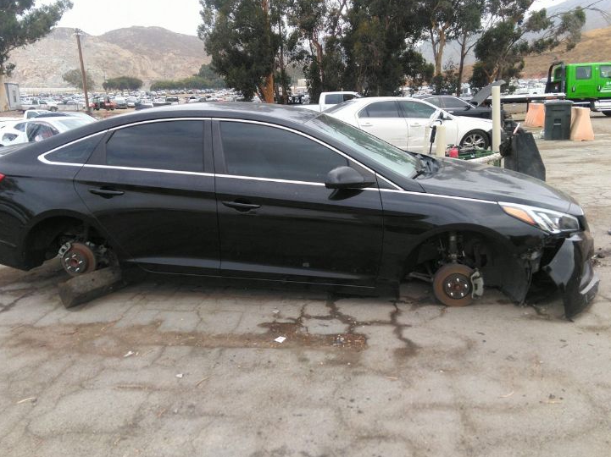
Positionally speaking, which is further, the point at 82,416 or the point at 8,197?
the point at 8,197

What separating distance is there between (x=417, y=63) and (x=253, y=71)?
9.29 m

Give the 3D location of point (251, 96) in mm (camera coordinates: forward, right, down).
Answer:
(27851, -3051, -7399)

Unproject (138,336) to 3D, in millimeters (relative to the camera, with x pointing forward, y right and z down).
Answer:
(3571, -1196, 773)

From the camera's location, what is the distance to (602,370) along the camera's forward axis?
3050 millimetres

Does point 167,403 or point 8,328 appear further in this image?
point 8,328

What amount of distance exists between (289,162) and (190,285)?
1475mm

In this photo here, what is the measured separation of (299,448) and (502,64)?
3074cm

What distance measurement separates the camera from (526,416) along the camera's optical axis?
2657 mm

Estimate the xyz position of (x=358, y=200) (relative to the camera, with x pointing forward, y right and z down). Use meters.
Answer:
(3.62, 0.38, -0.20)

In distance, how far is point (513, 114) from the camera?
92.3 ft

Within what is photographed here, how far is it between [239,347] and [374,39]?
24752 millimetres

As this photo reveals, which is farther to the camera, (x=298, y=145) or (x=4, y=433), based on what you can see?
(x=298, y=145)

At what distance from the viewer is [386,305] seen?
3.97 metres

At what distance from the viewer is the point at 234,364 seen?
10.5ft

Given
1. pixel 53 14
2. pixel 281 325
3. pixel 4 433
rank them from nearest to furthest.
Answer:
pixel 4 433 < pixel 281 325 < pixel 53 14

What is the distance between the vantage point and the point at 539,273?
151 inches

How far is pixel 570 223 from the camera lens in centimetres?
363

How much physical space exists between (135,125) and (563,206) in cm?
336

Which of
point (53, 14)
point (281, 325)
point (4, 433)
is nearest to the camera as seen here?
point (4, 433)

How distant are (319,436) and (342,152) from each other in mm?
2006

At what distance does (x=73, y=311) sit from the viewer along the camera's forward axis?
13.1 feet

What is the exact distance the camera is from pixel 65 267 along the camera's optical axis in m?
4.24
